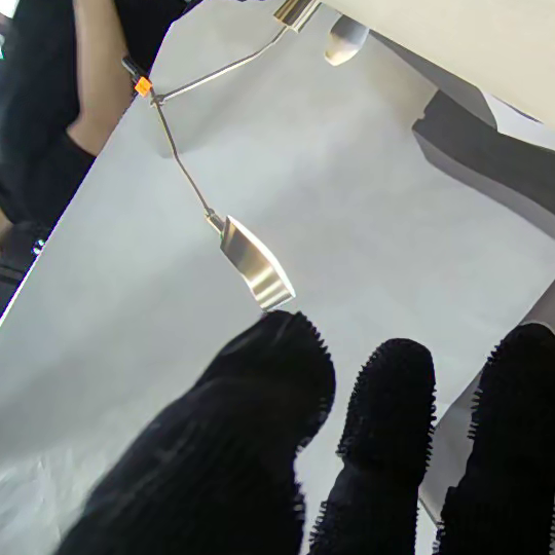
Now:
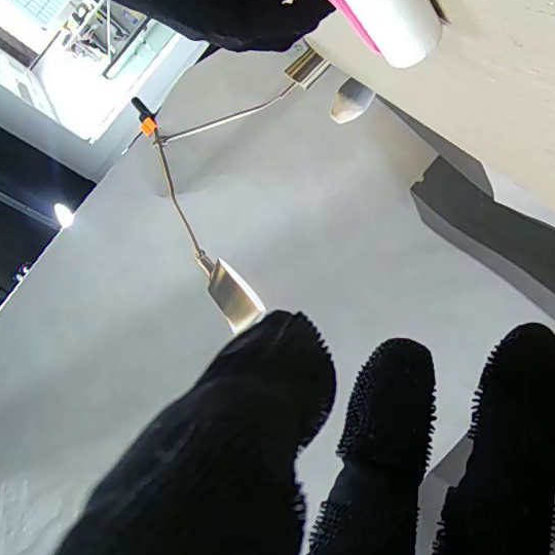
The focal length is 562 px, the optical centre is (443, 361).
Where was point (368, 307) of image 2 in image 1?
[380, 251]
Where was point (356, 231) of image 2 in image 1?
[360, 176]
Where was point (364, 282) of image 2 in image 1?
[372, 226]
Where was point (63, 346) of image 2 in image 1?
[86, 315]
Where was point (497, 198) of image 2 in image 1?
[501, 129]
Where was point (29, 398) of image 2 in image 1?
[61, 368]
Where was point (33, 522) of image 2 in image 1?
[79, 482]
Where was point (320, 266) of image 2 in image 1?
[327, 214]
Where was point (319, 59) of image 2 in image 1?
out of view
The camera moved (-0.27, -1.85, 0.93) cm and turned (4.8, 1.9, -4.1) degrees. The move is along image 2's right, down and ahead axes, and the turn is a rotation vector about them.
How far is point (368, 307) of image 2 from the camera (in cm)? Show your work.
Match in image 1: (380, 251)
Lens distortion: small
Without the rotation = (380, 251) rotated by (-4.8, -1.9, 4.1) degrees = (368, 294)
Disparity in y = 294 − 307 = -13 px
Pixels from centre = 294 − 361 = -67 px
Depth = (focal length × move down − pixels from centre × move ahead) / disparity = (562 × (-1.85) − (-67) × 0.93) / (-13) = (-1039.7 − (-62.31)) / (-13) = -977.39 / (-13) = 75.2 cm
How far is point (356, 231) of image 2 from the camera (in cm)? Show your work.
Match in image 1: (360, 176)
Lens distortion: small
Without the rotation = (360, 176) rotated by (-4.8, -1.9, 4.1) degrees = (355, 220)
Disparity in y = 220 − 231 = -11 px
Pixels from centre = 220 − 361 = -141 px
Depth = (focal length × move down − pixels from centre × move ahead) / disparity = (562 × (-1.85) − (-141) × 0.93) / (-11) = (-1039.7 − (-131.13)) / (-11) = -908.57 / (-11) = 82.6 cm
